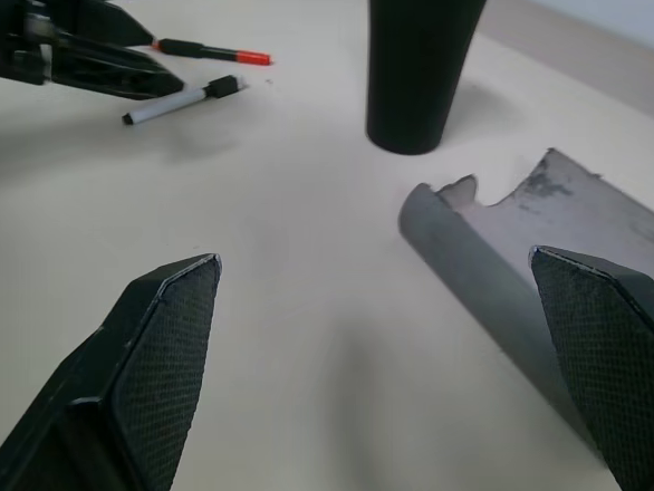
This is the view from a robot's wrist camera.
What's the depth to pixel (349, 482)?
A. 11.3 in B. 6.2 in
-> B. 6.2 in
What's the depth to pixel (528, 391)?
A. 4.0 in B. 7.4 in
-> B. 7.4 in
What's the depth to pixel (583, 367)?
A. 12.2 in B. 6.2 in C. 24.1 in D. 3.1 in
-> D. 3.1 in
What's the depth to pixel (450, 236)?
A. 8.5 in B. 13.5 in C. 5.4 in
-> A. 8.5 in
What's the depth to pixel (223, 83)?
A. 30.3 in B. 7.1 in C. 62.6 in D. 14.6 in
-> D. 14.6 in
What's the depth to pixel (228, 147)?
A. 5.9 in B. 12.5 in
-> B. 12.5 in
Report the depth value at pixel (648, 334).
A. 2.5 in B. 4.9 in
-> A. 2.5 in
